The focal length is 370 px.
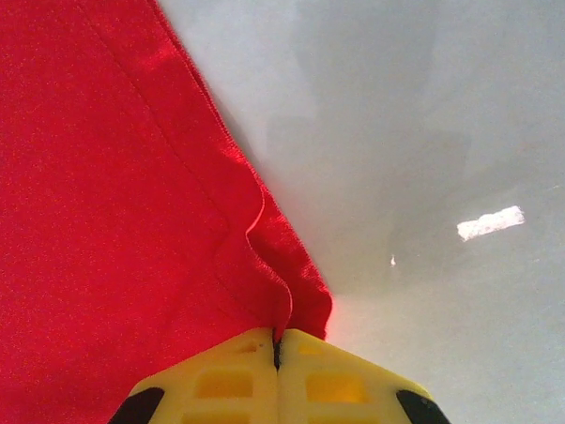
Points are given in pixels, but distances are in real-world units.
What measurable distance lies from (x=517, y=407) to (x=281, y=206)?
9.1cm

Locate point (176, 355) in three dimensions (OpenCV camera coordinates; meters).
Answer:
(-0.033, 0.045, 0.113)

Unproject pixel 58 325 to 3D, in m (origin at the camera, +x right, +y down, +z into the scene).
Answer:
(-0.073, 0.037, 0.117)

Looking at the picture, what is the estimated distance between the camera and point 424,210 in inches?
3.46

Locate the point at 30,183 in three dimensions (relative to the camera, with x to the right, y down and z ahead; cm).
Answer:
(-7.0, -0.8, 10.0)

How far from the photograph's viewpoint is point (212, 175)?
92mm

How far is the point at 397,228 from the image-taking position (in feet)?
0.298

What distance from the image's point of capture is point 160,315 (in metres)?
0.110

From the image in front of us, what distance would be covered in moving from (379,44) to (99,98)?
66 millimetres

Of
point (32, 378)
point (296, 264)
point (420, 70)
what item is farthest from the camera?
point (32, 378)

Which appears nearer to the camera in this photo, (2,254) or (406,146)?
(406,146)

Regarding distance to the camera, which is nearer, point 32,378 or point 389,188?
point 389,188

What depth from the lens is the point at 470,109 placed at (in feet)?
0.253

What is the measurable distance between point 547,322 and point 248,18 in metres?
0.103

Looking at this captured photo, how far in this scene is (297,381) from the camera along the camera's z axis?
0.067 meters

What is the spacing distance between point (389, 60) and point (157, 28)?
0.050 meters

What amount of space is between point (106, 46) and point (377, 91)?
0.062m

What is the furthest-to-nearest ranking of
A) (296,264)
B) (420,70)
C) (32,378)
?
1. (32,378)
2. (296,264)
3. (420,70)

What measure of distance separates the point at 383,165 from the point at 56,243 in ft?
0.308

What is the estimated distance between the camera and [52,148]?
9.5cm

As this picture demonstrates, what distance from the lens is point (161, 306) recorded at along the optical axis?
108 millimetres

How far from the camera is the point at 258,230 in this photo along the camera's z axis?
0.310 ft

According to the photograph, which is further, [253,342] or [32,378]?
[32,378]
